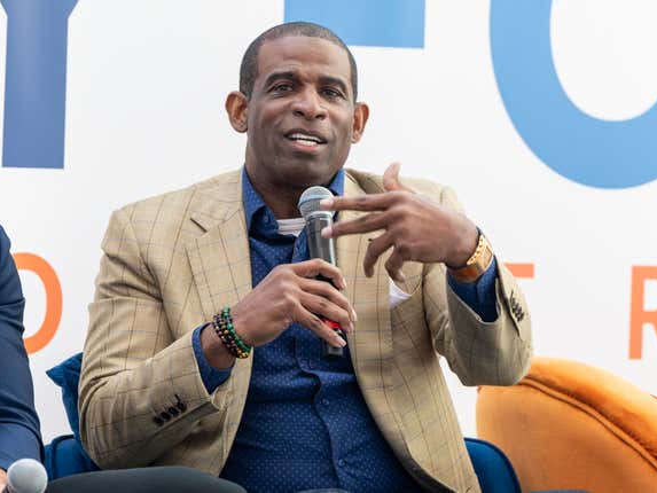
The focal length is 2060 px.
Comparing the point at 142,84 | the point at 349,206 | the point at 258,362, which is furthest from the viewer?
the point at 142,84

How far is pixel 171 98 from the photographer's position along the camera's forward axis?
20.5 feet

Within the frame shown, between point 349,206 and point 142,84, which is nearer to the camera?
point 349,206

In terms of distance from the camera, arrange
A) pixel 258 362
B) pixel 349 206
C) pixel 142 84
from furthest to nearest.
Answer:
pixel 142 84 → pixel 258 362 → pixel 349 206

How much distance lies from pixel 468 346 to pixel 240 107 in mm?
1147

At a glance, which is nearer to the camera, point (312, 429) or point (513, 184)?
point (312, 429)

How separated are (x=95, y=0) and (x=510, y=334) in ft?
7.28

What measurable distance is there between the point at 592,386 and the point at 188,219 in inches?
44.2

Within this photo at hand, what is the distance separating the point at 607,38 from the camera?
6675mm

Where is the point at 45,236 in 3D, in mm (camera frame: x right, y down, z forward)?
(-839, -29, 6092)

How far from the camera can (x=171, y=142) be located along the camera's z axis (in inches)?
246

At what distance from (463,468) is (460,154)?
1871mm

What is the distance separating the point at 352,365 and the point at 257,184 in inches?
25.1

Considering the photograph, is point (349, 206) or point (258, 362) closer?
point (349, 206)

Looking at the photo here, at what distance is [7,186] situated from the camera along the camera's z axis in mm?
6071

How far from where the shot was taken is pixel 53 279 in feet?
20.0

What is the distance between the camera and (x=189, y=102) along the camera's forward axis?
20.6 feet

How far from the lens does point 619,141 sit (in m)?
6.67

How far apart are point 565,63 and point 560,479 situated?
177cm

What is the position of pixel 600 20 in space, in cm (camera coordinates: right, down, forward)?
(88, -73, 667)

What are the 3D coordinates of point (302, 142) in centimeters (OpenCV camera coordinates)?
(-6, -25, 486)

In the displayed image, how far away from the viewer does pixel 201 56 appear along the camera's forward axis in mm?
6271

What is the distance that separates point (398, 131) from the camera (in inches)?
253
